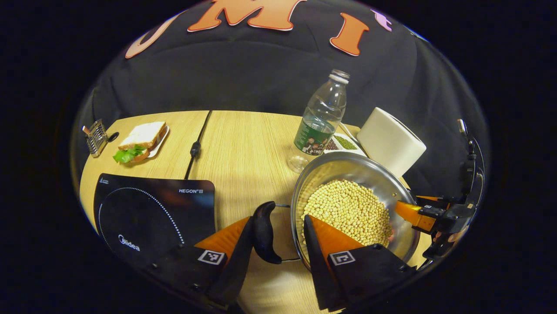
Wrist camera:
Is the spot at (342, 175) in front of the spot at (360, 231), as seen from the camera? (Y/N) N
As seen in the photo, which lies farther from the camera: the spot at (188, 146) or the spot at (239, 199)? the spot at (188, 146)
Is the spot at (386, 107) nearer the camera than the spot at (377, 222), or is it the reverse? the spot at (377, 222)
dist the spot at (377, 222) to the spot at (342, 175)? 13.6 cm
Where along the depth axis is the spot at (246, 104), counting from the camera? 46.3 cm
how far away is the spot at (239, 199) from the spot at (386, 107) 67.2 cm
